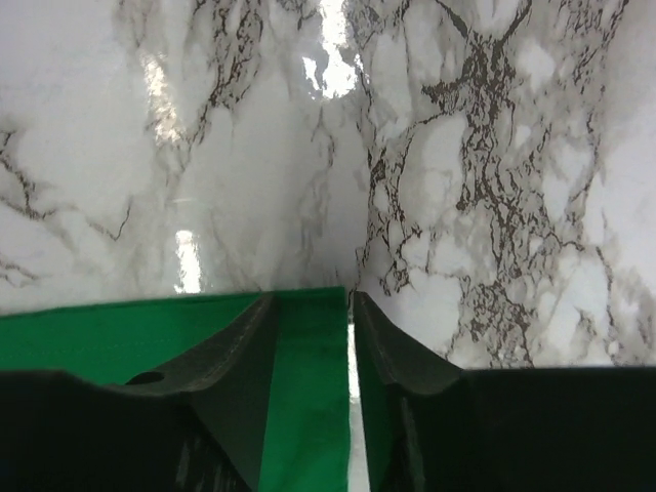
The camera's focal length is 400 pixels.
From the lens, the surface at (x=450, y=174) is about 144 mm away.
From the lens, the surface at (x=164, y=187) is about 141 mm away.
The surface at (x=606, y=345) has a depth from the camera of 166 mm.
The estimated depth of the surface at (x=192, y=220) from the camera is 145 mm.
